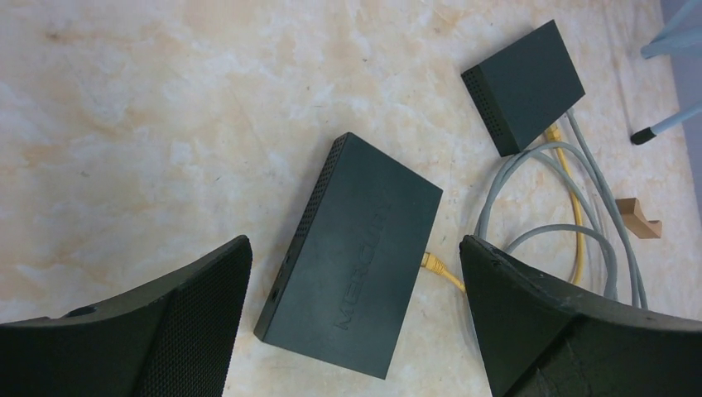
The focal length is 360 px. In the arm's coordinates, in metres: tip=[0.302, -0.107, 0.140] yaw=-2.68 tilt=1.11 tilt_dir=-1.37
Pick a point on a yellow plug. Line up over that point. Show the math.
Yellow plug: pixel (432, 264)
Where the gripper would land: (275, 251)
Gap right in the picture ~ 0.131 m
Gap up in the picture ~ -0.008 m
Picture right, in the arm's axes = (cos(yaw), sin(yaw)) = (cos(-2.68), sin(-2.68)) = (-0.895, -0.445)
Picture up, in the arm's axes = (-sin(yaw), cos(yaw)) = (0.445, -0.895)
Move = gap right * picture right + gap up * picture up = 0.131 * (-0.895, -0.445) + (-0.008) * (0.445, -0.895) = (-0.121, -0.051) m
New position = tip + move = (0.302, -0.107) + (-0.121, -0.051) = (0.181, -0.158) m
Length of the move = sqrt((-0.121)**2 + (-0.051)**2) = 0.131 m
Already lined up (within 0.02 m)? 0.131 >= 0.02, so no
